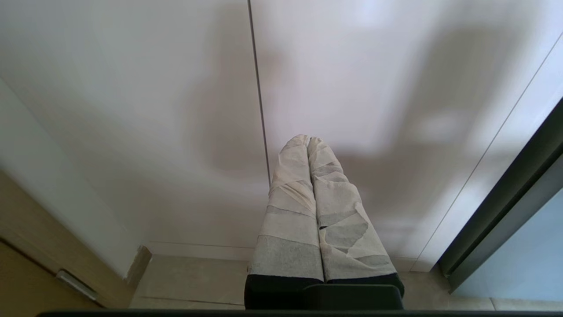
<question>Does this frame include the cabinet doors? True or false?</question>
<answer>true</answer>
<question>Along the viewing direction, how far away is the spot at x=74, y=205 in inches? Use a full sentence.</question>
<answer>The spot at x=74, y=205 lies at roughly 26.3 in from the camera.</answer>
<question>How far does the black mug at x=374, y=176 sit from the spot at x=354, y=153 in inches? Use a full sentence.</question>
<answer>I can't tell, because I don't see any black mug.</answer>
